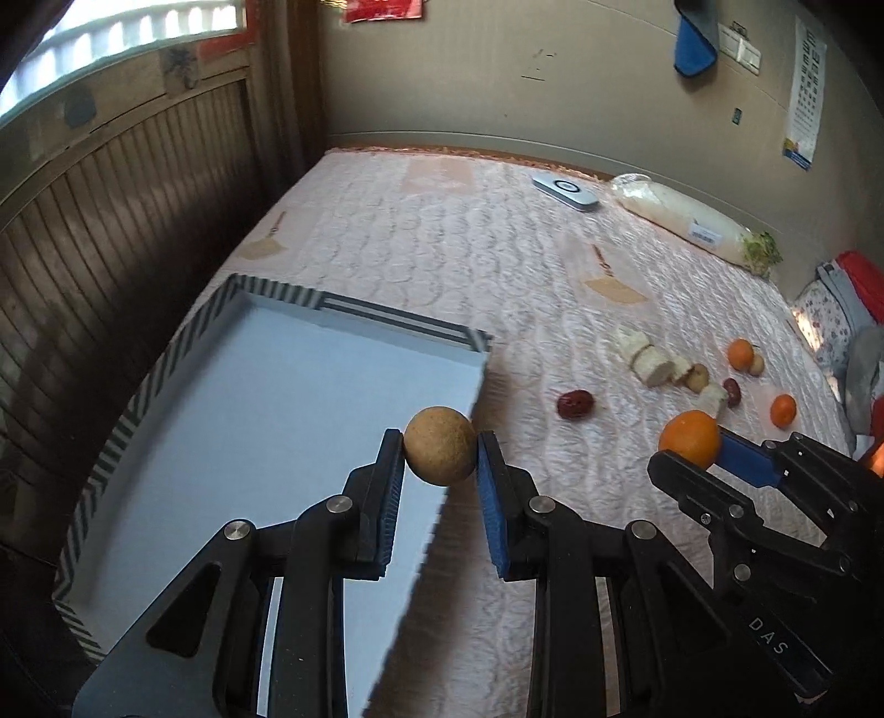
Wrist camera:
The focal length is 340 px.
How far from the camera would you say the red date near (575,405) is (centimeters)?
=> 21.5 centimeters
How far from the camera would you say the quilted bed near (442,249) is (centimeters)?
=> 33.3 centimeters
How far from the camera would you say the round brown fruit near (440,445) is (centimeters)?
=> 10.9 centimeters
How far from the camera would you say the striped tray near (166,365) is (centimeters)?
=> 19.2 centimeters
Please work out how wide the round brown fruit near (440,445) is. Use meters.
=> 0.025 meters
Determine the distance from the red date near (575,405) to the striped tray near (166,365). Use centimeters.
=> 29.3 centimeters
